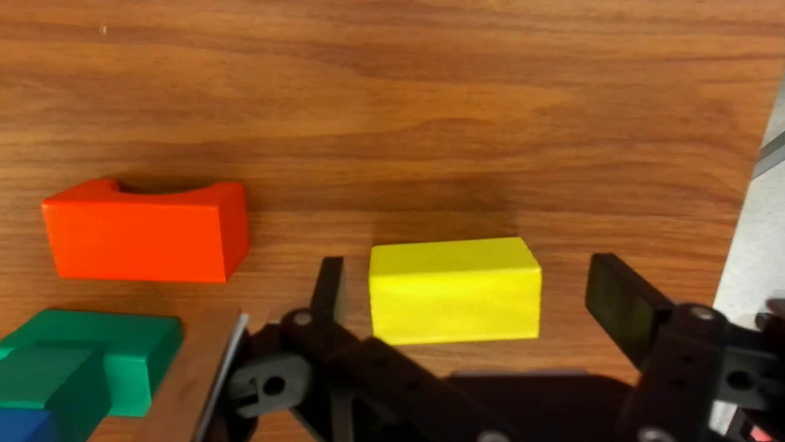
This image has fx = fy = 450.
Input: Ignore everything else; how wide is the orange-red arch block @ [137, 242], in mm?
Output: Somewhere near 31 mm.
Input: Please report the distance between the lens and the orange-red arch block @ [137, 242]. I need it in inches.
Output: Roughly 6.1 in.
